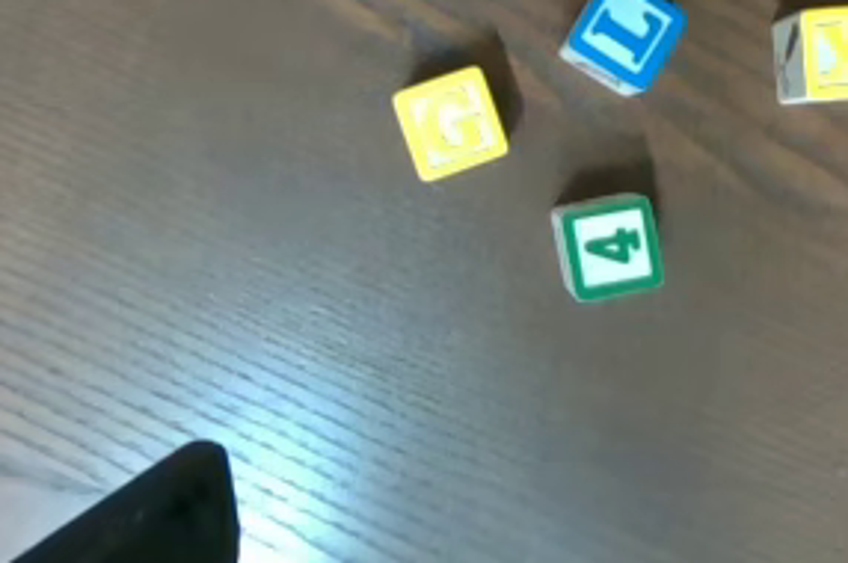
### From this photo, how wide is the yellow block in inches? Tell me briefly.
That'd be about 1.2 inches.

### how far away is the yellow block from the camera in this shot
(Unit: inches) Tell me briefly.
Roughly 12.2 inches.

